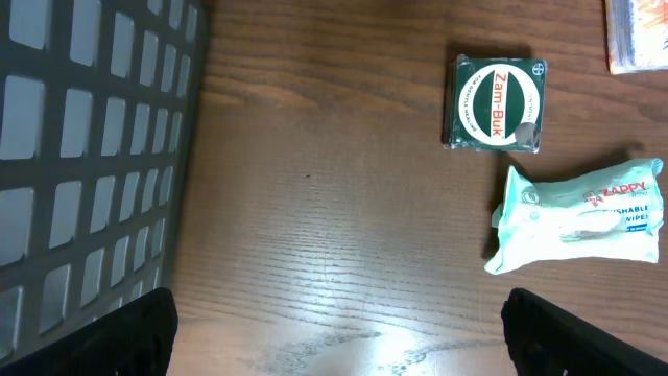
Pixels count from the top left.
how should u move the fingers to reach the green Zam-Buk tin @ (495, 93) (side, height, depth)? Right by 11.0 cm, up by 2.9 cm, forward by 16.6 cm
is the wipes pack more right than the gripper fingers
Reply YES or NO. YES
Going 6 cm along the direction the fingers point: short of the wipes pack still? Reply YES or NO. YES
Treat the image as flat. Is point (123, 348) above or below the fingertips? Below
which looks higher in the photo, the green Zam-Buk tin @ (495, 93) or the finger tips The green Zam-Buk tin @ (495, 93)
